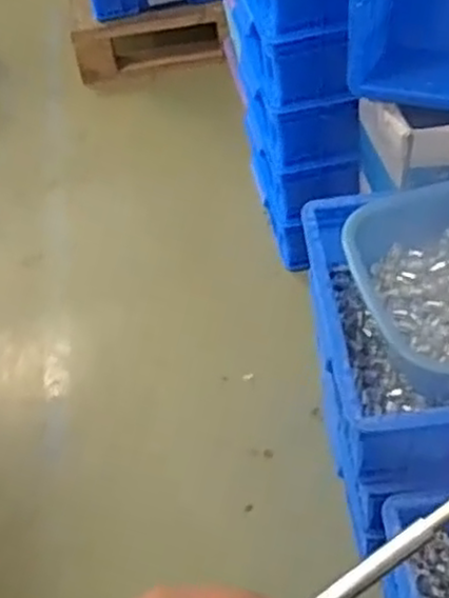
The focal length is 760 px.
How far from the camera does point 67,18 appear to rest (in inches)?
66.58

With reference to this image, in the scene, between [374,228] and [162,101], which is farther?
[162,101]

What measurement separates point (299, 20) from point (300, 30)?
0.014 m

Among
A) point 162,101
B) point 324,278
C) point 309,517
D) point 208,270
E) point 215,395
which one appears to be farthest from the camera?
point 162,101

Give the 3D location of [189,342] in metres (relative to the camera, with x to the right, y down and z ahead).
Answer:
(-0.055, 0.068, 1.186)

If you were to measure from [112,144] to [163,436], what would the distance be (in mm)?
729

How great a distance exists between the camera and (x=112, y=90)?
1.593 m

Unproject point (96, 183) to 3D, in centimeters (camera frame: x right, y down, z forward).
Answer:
(-26.0, -23.5, 154.1)

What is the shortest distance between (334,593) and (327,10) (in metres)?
0.749

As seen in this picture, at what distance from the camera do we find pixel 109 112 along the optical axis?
5.130ft

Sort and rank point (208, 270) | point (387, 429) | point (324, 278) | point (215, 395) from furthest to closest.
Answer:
1. point (208, 270)
2. point (215, 395)
3. point (324, 278)
4. point (387, 429)

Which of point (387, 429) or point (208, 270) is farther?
point (208, 270)

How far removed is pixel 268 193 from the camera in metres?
1.200

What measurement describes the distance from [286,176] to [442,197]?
31.5 centimetres

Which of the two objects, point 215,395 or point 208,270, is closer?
point 215,395

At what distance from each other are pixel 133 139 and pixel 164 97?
0.405 ft

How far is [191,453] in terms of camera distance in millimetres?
1038

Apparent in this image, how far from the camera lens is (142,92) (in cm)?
161.0

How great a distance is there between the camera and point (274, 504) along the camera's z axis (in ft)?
3.191

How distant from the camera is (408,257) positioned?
0.852m

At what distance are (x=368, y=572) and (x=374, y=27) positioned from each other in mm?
671

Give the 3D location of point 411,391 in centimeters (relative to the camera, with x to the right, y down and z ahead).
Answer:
(19.3, 9.5, 78.3)

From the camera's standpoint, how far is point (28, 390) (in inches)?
44.86
